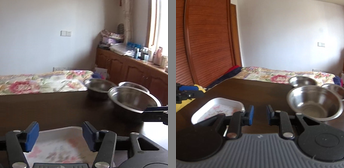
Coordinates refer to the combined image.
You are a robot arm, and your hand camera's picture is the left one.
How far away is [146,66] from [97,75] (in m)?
0.608

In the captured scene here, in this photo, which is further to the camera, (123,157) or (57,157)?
(123,157)

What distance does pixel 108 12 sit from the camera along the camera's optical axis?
2272mm

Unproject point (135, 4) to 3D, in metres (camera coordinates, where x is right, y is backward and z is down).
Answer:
(0.898, -1.946, -1.299)

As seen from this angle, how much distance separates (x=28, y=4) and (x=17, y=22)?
307 mm

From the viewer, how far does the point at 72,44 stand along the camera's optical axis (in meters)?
2.228

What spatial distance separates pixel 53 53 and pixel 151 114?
2085 mm

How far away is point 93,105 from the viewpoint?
0.463 metres

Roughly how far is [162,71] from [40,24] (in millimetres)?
1743

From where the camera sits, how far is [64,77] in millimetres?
1430

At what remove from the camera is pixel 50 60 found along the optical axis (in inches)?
85.29

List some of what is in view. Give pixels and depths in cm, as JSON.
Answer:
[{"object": "floral quilt", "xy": [22, 84], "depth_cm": 115.3}, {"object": "dark wooden table", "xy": [41, 107], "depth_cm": 40.8}]

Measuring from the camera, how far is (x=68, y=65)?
7.634 feet

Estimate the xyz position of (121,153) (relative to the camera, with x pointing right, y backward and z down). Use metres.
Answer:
(0.088, -0.278, 0.150)

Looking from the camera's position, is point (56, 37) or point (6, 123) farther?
point (56, 37)

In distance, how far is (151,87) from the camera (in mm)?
1486

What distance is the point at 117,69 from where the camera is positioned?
1.998 m
